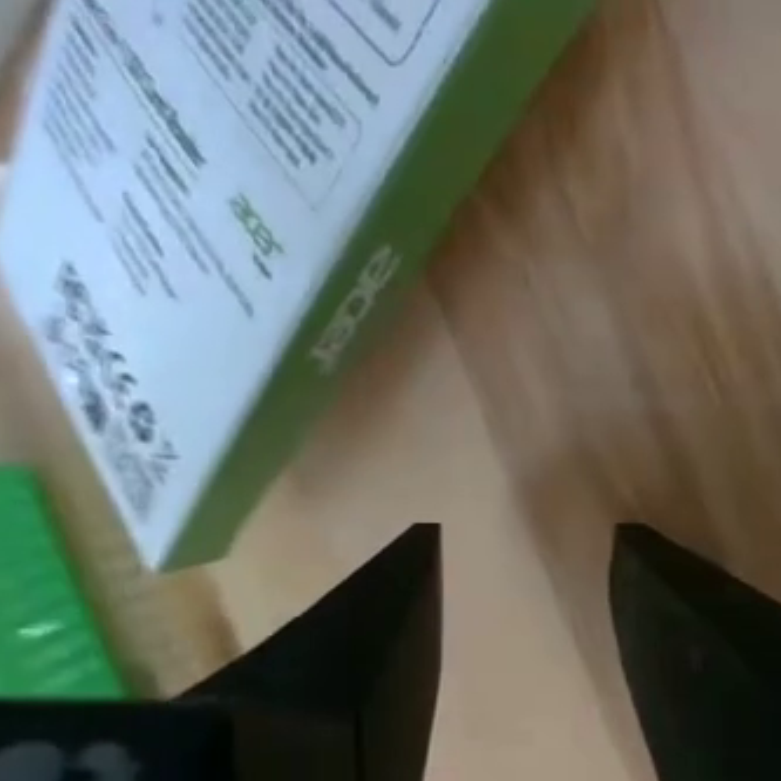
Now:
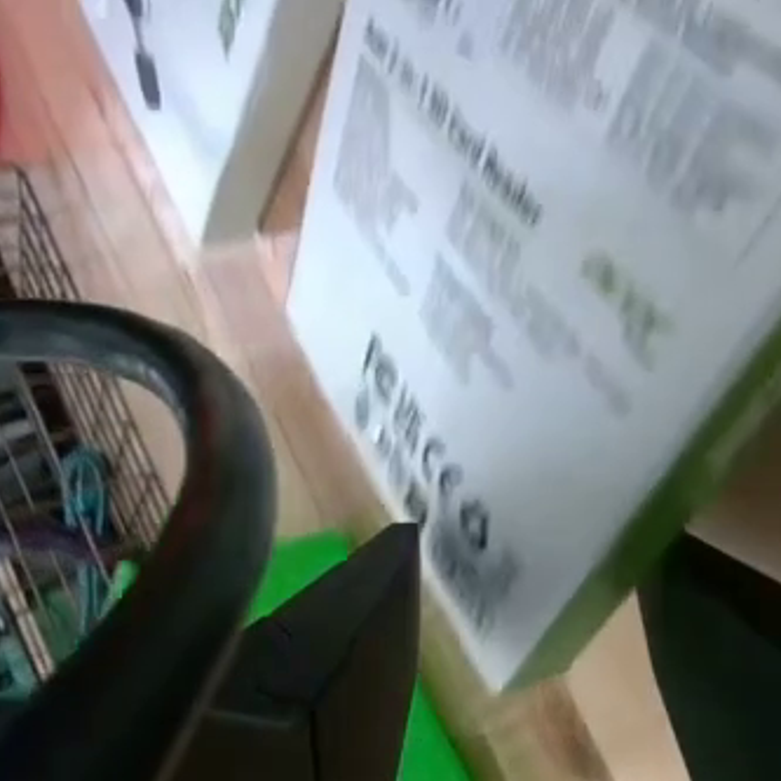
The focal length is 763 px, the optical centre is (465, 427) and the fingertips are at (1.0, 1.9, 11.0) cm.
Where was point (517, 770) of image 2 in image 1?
[161, 647]
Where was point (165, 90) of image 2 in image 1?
out of view
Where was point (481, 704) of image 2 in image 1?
[137, 586]
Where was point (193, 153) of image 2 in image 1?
out of view
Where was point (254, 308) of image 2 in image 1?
out of view
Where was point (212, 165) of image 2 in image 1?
out of view
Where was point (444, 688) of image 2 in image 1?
[99, 563]
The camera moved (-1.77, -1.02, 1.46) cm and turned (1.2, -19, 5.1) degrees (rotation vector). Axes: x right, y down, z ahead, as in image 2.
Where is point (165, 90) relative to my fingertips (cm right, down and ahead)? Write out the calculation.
In image 1: out of view, so can't triangulate
Depth by eye ~ 17.3 cm
Right of the camera = (x - centre x) * depth / focal length = (165 - 465) * 17.3 / 763 = -6.8 cm
Down from the camera = (y - centre y) * depth / focal length = (90 - 427) * 17.3 / 763 = -7.6 cm
Offset = (right, down, depth) - fingertips = (-6.8, -7.6, 17.3) - (1.0, 1.9, 11.0) = (-7.8, -9.5, 6.3) cm
Between the fingers? no
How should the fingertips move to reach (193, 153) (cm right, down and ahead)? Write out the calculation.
In image 1: out of view, so can't triangulate
Depth by eye ~ 17.3 cm
Right of the camera = (x - centre x) * depth / focal length = (193 - 465) * 17.3 / 763 = -6.2 cm
Down from the camera = (y - centre y) * depth / focal length = (153 - 427) * 17.3 / 763 = -6.2 cm
Offset = (right, down, depth) - fingertips = (-6.2, -6.2, 17.3) - (1.0, 1.9, 11.0) = (-7.2, -8.1, 6.3) cm
Between the fingers? no
